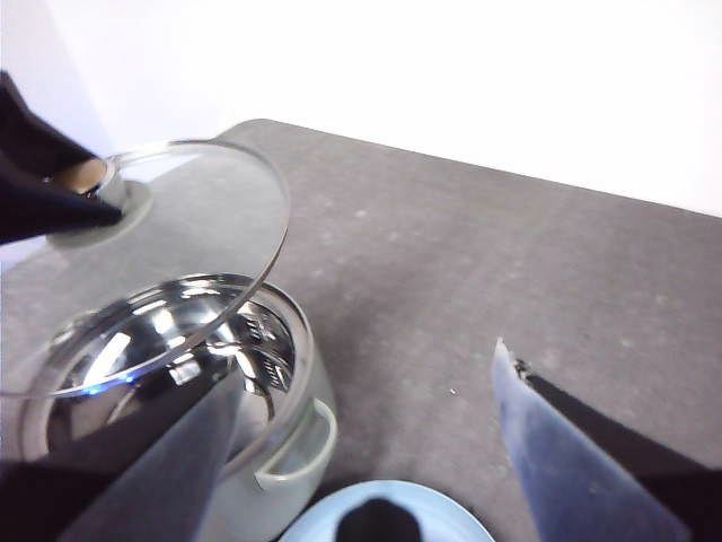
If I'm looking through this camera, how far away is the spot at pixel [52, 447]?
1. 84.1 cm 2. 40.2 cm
2. 40.2 cm

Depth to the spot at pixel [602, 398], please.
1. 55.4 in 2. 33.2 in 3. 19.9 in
3. 19.9 in

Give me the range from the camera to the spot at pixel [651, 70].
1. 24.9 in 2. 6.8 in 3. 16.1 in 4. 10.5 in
1. 24.9 in

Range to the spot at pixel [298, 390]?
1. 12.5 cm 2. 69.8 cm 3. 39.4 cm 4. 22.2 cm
3. 39.4 cm

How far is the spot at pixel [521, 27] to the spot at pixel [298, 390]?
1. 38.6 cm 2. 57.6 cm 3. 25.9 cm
2. 57.6 cm

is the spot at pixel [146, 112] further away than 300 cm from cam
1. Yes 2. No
2. No

